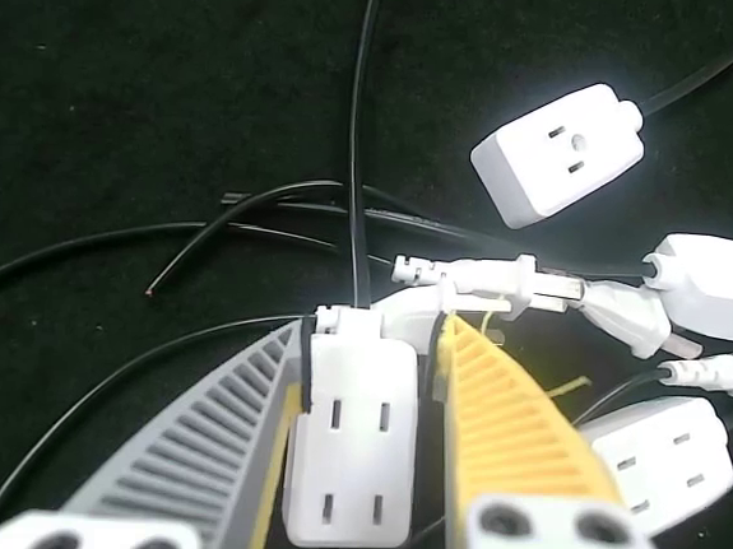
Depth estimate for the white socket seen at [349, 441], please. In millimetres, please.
136 millimetres
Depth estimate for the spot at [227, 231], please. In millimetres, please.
159 millimetres
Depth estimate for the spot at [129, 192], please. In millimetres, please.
156 millimetres
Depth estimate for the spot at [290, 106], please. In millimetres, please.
173 millimetres
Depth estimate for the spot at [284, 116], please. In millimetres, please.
172 millimetres
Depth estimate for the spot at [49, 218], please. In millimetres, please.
150 millimetres
